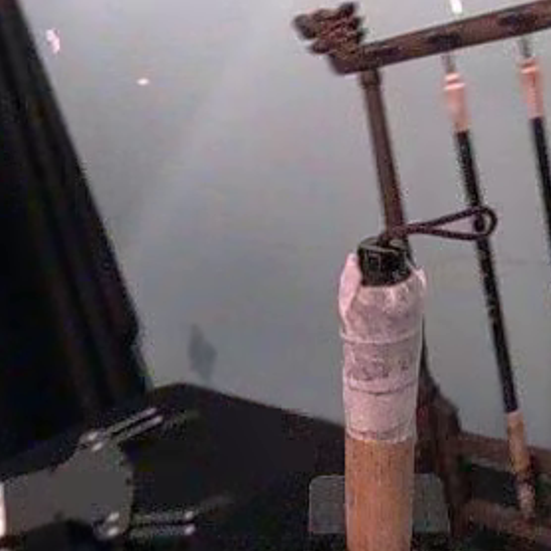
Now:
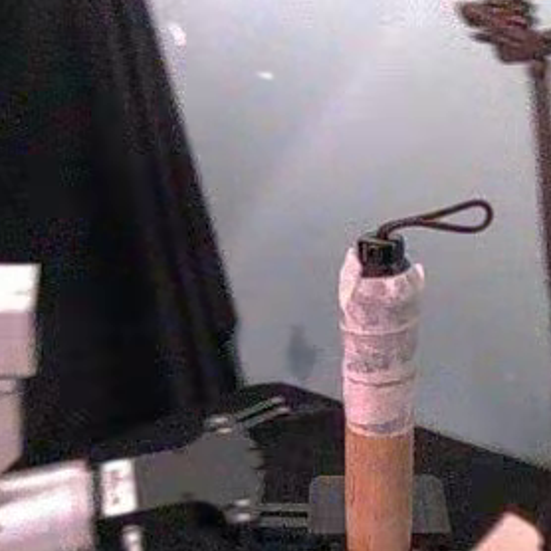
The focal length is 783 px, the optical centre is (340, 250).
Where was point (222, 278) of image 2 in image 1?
[119, 283]
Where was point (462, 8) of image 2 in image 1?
[296, 21]
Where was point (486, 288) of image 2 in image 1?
hidden
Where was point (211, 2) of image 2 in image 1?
[83, 8]
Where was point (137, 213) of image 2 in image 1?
[26, 223]
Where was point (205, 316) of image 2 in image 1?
[104, 321]
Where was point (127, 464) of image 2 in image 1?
out of view
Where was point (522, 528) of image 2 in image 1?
hidden
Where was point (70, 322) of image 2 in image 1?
out of view
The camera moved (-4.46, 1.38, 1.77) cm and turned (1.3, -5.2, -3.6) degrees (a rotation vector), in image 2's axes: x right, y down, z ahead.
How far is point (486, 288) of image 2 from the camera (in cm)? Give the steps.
Match in image 1: hidden, so can't triangulate
Depth ≈ 67.2 cm
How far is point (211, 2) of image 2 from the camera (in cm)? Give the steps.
Match in image 1: (83, 8)
Lens distortion: small
Without the rotation = (83, 8) rotated by (-1.3, 5.2, 3.6) degrees = (176, 20)
Parallax in x = 176 - 211 = -35 px
Pixels from centre = 176 - 340 = -164 px
Depth = (focal length × move right - pixels from centre × move ahead) / parallax = (783 × (-4.46) - (-164) × 1.77) / (-35) = (-3492.18 - (-290.28)) / (-35) = -3201.9 / (-35) = 91.5 cm
